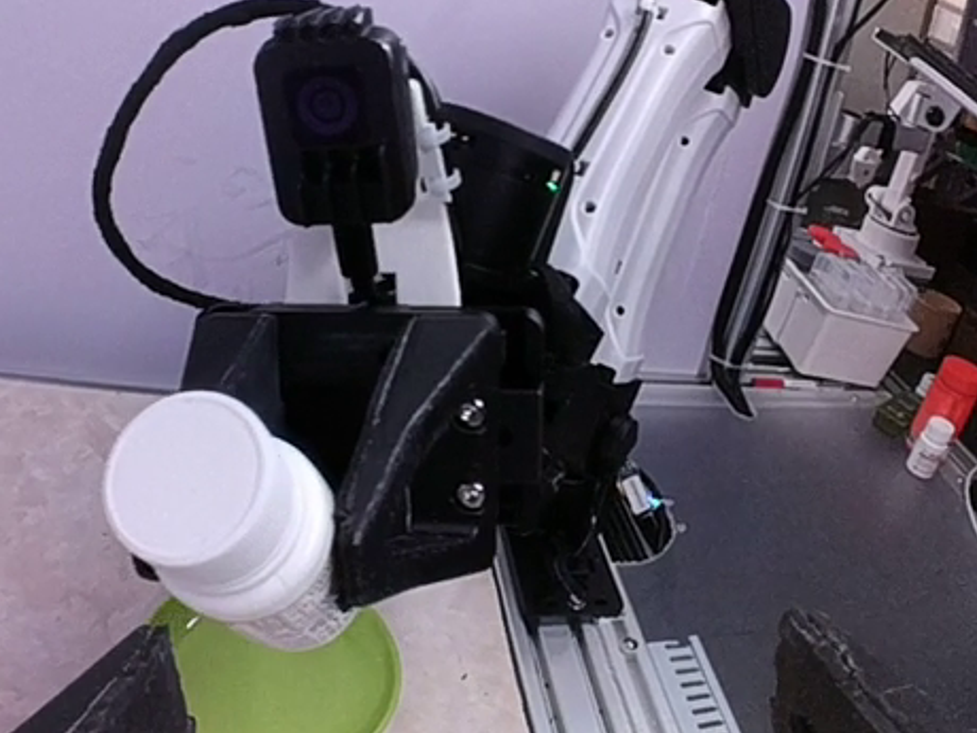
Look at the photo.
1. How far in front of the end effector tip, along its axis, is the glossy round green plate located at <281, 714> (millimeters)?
160 mm
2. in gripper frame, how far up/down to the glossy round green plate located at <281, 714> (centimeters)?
down 27.7 cm
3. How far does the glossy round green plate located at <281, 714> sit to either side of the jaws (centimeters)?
left 10.3 cm
